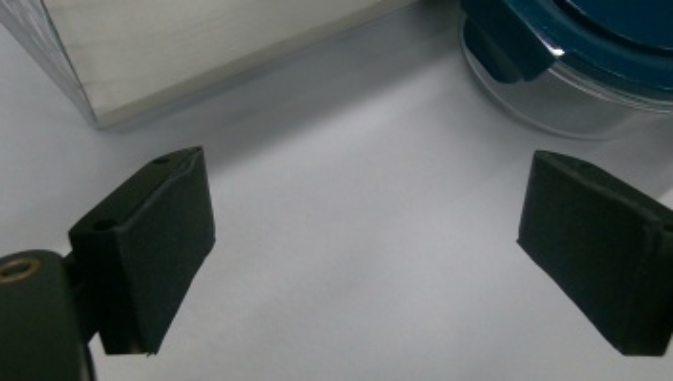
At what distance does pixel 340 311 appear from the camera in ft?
0.59

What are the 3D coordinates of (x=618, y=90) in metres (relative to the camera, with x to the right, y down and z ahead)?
(0.111, -0.039, 0.160)

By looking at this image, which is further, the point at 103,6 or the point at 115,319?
the point at 103,6

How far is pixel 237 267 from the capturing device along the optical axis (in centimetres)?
18.2

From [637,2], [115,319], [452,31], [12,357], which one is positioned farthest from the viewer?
[452,31]

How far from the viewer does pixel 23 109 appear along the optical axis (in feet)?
0.65

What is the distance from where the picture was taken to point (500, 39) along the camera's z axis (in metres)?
0.17

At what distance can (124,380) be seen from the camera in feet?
0.53

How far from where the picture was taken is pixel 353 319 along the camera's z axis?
0.18m

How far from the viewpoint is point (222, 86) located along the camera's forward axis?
21.4cm

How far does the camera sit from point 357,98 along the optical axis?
0.723 ft

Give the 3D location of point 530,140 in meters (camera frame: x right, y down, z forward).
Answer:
(0.105, -0.027, 0.222)

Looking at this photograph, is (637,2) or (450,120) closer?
(637,2)

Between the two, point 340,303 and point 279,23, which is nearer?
point 340,303

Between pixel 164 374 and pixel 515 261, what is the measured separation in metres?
0.16

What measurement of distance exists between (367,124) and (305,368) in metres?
0.12

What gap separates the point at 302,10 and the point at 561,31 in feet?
0.41

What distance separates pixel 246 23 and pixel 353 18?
57 millimetres

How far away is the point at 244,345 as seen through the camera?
0.559 ft

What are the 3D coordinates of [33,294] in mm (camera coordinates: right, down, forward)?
(-46, 16, 63)

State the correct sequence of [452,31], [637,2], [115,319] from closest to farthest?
[115,319] → [637,2] → [452,31]

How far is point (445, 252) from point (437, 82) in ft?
0.32

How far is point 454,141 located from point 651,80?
0.282 ft
